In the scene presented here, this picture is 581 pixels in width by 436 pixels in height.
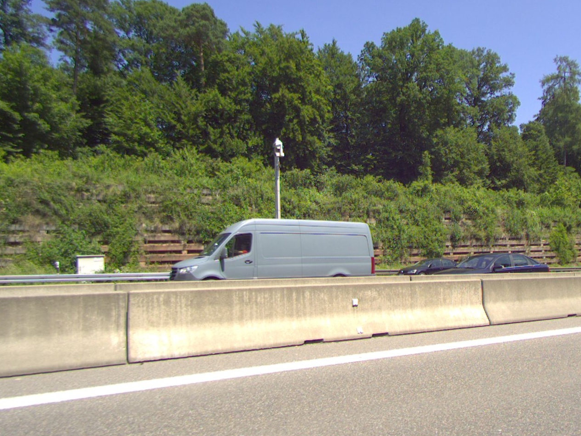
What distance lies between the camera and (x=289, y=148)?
2007 inches

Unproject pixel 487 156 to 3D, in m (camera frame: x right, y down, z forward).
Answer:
(31.57, -9.54, 69.98)

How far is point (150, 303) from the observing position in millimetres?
5896

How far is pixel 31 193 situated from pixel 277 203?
518 inches

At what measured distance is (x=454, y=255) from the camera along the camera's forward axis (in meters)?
37.3

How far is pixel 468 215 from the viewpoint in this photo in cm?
3953

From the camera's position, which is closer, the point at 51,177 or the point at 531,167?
the point at 51,177

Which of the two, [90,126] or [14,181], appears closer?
[14,181]

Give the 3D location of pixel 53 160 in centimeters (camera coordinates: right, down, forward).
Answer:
(-1340, -311, 2817)

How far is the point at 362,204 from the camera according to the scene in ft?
114

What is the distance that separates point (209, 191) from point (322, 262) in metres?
16.8

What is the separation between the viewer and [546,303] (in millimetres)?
8717

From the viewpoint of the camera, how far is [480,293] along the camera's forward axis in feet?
26.5

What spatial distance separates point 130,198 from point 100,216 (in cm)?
223

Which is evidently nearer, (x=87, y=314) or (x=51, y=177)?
(x=87, y=314)

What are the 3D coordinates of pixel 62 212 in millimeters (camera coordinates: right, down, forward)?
(-12243, -229, 26544)

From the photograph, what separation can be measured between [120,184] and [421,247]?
72.6 ft

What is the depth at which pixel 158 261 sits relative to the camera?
27.9 meters

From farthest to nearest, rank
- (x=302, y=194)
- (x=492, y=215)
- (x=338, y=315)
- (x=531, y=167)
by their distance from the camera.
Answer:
1. (x=531, y=167)
2. (x=492, y=215)
3. (x=302, y=194)
4. (x=338, y=315)

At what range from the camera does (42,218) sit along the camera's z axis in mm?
26259

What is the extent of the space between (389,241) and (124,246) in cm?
1693

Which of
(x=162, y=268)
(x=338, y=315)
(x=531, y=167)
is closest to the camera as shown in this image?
(x=338, y=315)

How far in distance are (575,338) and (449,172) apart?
54.3 metres
